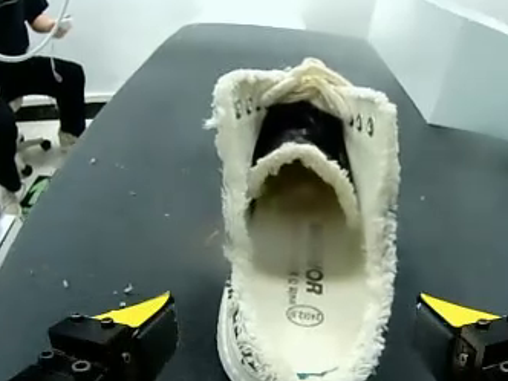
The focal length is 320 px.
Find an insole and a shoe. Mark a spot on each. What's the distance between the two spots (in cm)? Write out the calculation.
Insole: at (308, 291), depth ~ 14.8 cm
Shoe: at (319, 161), depth ~ 15.1 cm
Difference in the image plane ~ 6.2 cm
Depth difference = 15.1 - 14.8 = 0.3 cm
Total distance = sqrt(difference in the image plane**2 + depth difference**2) = sqrt(6.2**2 + 0.3**2) = 6.2 cm
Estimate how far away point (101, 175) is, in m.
0.23
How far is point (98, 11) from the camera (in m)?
1.27
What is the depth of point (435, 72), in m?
0.35
